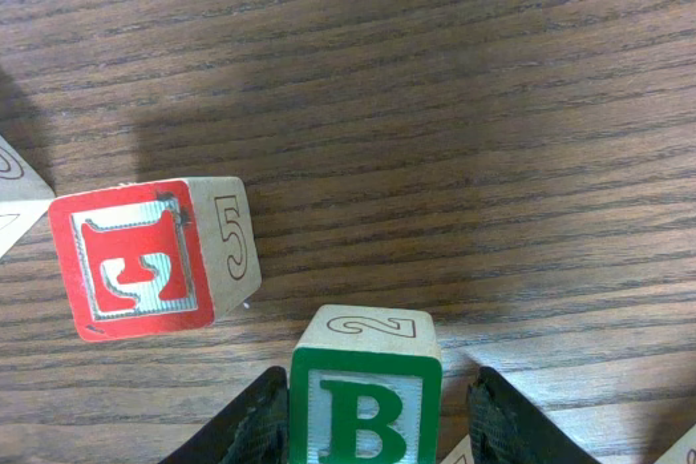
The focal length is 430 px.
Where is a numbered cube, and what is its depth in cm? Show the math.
Pixel: (154, 238)
Edges: (144, 183), (170, 331)
Apparent size = sqrt((170 - 144)^2 + (331 - 183)^2) = 150 px
Real size: about 2.9 cm
Depth = focal length * real size / apparent size = 430 * 2.9 / 150 = 8.3 cm
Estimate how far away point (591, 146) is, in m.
0.105
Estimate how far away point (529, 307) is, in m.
0.111
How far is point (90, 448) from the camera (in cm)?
12.4
